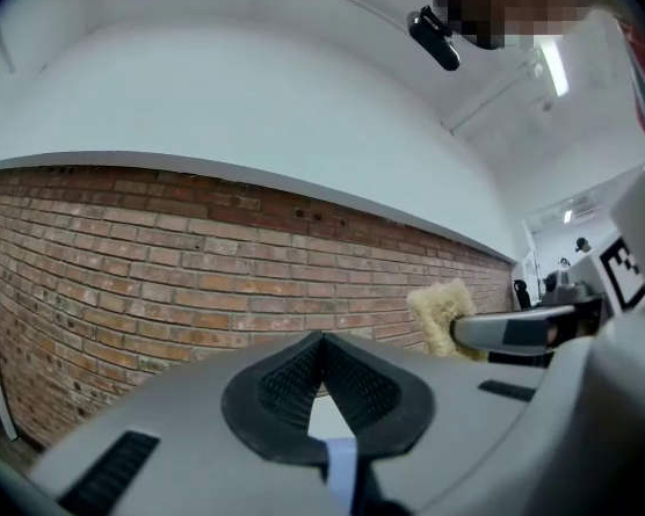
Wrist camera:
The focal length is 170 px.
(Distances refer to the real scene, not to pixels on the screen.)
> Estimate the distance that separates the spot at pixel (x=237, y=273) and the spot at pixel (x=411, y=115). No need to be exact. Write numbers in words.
sixty-six inches
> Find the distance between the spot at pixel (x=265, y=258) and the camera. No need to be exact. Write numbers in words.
twenty-three inches
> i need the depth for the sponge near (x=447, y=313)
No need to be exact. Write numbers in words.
five inches
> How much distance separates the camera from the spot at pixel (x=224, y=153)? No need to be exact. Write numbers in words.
eighteen inches
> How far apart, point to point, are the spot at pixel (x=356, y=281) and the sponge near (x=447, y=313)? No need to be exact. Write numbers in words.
twenty-four inches
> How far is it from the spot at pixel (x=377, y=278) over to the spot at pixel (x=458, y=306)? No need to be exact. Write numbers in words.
twenty-six inches
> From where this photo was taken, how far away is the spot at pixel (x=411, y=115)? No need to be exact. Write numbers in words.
forty-three inches
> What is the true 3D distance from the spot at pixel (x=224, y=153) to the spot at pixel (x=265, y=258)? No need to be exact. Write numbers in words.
fifteen inches
